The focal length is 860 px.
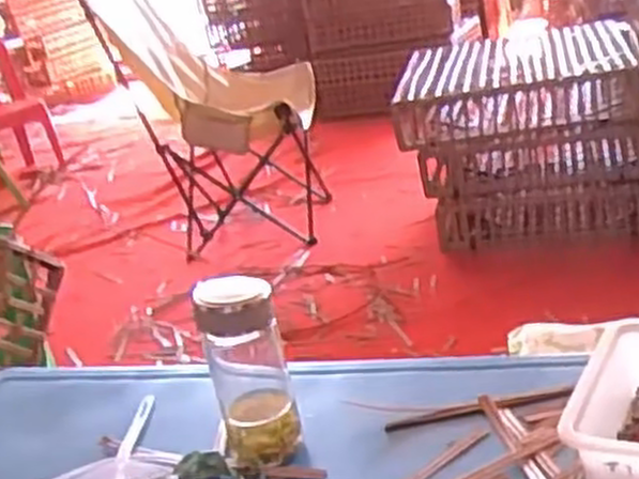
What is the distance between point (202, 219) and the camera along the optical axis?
2.382 metres

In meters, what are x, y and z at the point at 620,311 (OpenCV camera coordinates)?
(0.653, 0.156, 1.802)

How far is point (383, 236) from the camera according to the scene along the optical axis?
2.472 meters

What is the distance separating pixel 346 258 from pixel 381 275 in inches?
13.19

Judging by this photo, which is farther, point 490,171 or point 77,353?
point 490,171

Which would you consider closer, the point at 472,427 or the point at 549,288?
the point at 472,427

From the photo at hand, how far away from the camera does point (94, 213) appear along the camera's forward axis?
2.572 m

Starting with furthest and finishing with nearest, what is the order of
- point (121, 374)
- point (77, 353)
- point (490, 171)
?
1. point (490, 171)
2. point (77, 353)
3. point (121, 374)

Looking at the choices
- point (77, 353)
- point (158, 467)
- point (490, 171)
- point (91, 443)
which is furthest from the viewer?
point (490, 171)

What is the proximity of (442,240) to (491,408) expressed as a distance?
54.06 inches

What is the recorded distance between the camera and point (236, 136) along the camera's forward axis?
7.478 feet

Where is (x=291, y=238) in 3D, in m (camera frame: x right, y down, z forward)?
(-0.070, 0.000, 2.285)

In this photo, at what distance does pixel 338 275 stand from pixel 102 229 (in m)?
0.794

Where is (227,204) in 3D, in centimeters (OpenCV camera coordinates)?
(-25.7, -9.7, 249.1)

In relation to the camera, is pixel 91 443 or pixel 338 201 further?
pixel 338 201

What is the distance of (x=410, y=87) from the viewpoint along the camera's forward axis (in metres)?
2.092

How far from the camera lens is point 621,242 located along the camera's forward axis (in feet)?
6.635

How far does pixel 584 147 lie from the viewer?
2018 mm

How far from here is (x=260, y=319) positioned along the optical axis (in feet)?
2.415

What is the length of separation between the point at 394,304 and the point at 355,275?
210mm

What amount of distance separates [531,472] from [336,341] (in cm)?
117.0

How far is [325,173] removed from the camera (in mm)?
2709

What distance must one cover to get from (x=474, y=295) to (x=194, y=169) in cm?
87.2
